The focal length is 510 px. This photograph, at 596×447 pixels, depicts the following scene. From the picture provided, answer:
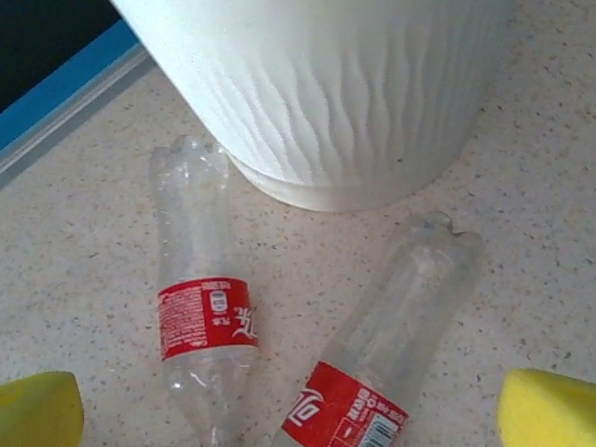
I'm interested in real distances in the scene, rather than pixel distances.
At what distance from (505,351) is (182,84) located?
264 millimetres

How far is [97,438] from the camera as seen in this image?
361 mm

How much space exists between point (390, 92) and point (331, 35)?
0.06 meters

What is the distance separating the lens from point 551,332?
33.5cm

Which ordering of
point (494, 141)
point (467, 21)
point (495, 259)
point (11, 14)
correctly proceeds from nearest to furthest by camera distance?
point (467, 21) < point (495, 259) < point (494, 141) < point (11, 14)

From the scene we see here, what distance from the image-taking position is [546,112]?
1.311 ft

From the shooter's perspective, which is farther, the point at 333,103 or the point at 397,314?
the point at 397,314

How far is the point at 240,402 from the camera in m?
0.34

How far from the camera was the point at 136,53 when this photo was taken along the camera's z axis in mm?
539

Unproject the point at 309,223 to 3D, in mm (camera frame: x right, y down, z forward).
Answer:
(8, 0, 400)

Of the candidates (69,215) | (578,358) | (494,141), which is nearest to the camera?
(578,358)

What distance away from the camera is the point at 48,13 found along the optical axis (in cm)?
50.0

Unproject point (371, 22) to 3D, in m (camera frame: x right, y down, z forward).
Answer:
(0.029, -0.080, 0.199)

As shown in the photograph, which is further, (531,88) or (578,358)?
(531,88)

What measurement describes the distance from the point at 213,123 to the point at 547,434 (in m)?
0.28

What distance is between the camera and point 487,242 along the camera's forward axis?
1.204 feet

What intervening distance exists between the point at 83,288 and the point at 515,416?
0.39m

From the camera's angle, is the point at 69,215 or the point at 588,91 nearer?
the point at 588,91

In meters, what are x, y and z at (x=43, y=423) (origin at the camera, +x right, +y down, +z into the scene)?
(-0.040, 0.032, 0.079)

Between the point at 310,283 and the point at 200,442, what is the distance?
0.13 metres

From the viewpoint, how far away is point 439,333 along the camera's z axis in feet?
1.14

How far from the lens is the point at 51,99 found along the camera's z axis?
53.9 centimetres

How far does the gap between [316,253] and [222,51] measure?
0.20 metres
